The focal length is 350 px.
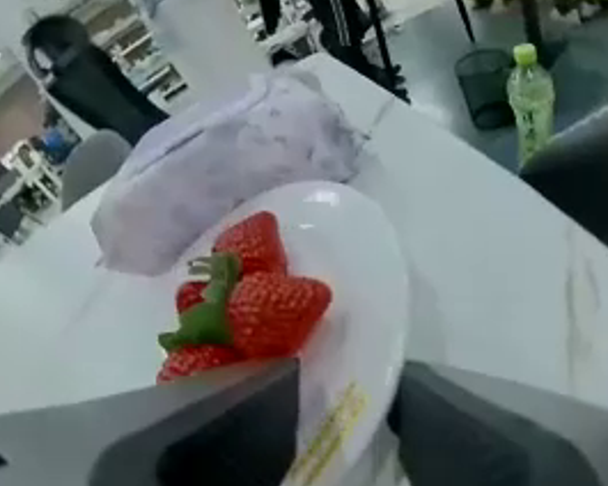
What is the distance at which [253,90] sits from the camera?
0.617ft

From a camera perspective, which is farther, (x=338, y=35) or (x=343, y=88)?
(x=338, y=35)

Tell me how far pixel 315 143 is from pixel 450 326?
116 millimetres

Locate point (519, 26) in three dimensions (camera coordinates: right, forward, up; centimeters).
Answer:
(139.9, 173.6, 140.2)

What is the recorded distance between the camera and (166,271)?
0.772 ft

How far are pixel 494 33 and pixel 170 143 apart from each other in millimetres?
2483

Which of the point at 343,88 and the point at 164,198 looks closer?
the point at 164,198

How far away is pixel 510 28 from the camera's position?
1768 mm

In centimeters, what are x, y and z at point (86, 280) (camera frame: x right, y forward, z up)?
(-19.7, 29.7, -3.8)

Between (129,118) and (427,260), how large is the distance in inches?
49.27

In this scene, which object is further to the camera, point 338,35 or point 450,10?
point 450,10

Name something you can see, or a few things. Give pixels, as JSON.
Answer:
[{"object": "plate", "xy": [354, 234]}]

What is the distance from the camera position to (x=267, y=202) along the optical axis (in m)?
0.192

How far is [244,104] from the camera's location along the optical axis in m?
0.179

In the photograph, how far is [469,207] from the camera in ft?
0.496

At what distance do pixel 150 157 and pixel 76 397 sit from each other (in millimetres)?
155

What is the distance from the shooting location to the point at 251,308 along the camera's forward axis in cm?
12.8

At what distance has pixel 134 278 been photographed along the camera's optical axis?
0.256 m
